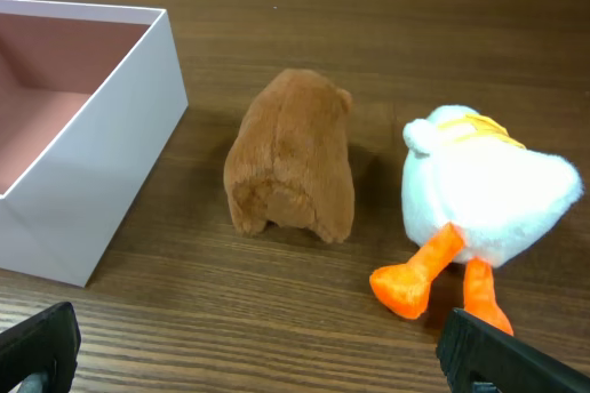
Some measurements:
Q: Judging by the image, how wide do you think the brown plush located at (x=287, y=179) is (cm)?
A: 7.3 cm
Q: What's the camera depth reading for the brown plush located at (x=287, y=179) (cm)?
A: 20.5 cm
